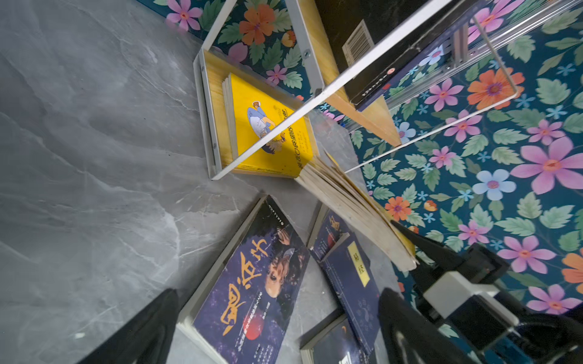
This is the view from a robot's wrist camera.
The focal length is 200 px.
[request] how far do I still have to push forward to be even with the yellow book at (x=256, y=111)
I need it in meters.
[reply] 0.300m or so.
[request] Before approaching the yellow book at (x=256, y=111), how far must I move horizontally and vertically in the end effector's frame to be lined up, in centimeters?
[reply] In the end effector's frame, pointing the fingers straight at the yellow book at (x=256, y=111) calls for a shift of 3.6cm to the left and 3.6cm up.
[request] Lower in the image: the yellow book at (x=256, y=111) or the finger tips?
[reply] In the image, the finger tips appear lower than the yellow book at (x=256, y=111).
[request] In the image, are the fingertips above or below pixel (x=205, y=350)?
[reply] In the image, the fingertips are above pixel (x=205, y=350).
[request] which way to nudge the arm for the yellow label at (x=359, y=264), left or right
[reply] The yellow label at (x=359, y=264)? right.
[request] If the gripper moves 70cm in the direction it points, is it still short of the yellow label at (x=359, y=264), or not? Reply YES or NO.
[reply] NO
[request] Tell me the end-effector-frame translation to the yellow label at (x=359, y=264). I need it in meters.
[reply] Go 0.188m to the right, 0.278m down and 0.279m forward.
